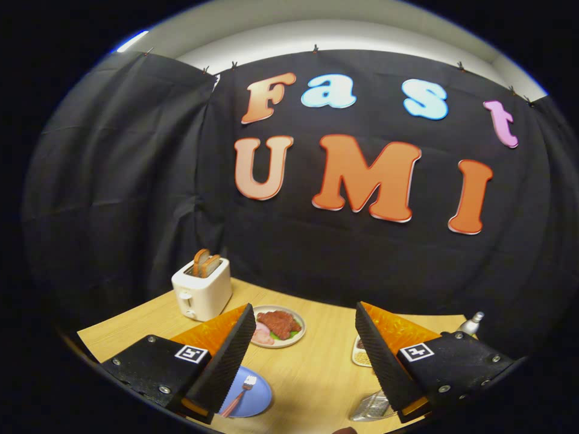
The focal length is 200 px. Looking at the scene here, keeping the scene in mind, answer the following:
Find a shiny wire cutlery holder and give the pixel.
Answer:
[372, 408]

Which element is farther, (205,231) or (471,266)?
(205,231)

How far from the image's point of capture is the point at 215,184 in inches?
39.10

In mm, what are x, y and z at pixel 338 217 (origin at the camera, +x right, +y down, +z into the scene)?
(182, 1, 729)

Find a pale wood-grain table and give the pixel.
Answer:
(313, 374)

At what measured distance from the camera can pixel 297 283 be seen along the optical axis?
870 millimetres

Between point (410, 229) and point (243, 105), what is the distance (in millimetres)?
989

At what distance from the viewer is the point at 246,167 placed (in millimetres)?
878

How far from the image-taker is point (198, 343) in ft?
0.26

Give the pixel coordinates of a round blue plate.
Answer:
[254, 398]

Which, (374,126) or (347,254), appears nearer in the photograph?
(374,126)

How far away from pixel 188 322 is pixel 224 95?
1.22 m

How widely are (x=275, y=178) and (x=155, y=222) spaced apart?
0.70 metres

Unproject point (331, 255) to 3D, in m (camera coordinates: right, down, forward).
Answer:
(0.167, 0.179, 0.767)

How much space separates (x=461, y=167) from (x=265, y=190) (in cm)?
80.5

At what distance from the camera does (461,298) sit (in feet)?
1.72

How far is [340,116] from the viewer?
0.65 meters

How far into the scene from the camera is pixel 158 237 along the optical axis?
2.985 feet

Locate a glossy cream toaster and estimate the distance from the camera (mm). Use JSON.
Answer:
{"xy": [202, 288], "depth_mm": 467}

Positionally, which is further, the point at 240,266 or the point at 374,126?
the point at 240,266

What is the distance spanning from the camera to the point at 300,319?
54.0 cm
